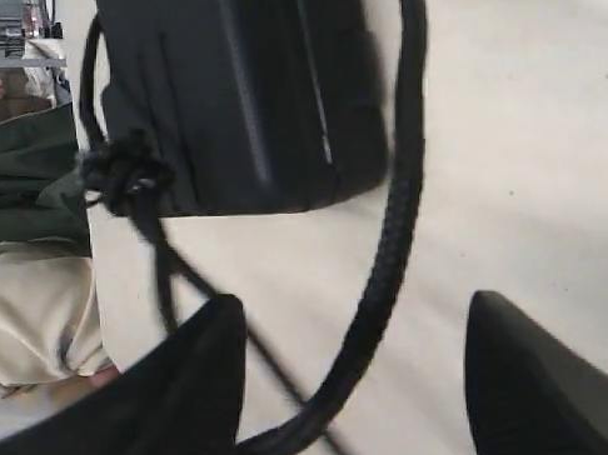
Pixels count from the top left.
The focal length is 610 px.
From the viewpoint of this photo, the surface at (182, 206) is 29.4 cm away.
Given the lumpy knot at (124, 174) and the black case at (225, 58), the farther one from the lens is the lumpy knot.
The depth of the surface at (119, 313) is 72.6 cm.
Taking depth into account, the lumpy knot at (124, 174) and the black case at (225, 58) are 11.6 cm apart.
